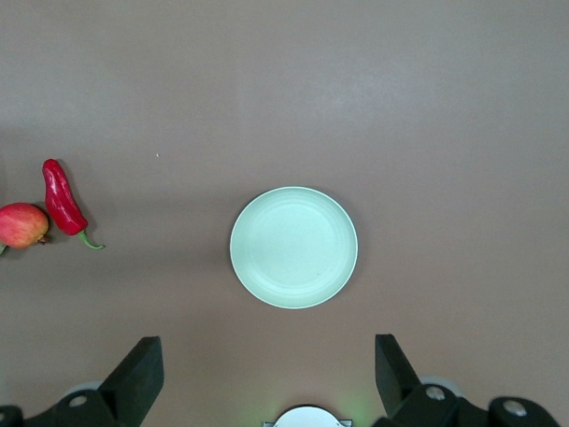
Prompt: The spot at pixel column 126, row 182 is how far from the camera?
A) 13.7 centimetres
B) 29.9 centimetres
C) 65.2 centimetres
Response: C

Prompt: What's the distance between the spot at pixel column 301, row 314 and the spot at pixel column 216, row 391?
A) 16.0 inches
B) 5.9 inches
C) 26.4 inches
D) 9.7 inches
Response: D

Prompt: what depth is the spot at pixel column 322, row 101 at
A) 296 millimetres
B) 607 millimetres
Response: B

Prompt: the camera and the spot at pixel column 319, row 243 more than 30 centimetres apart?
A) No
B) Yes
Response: B

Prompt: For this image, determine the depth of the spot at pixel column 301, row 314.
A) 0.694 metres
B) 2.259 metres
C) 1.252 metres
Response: A

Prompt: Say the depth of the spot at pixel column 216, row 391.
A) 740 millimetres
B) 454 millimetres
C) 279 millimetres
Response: A

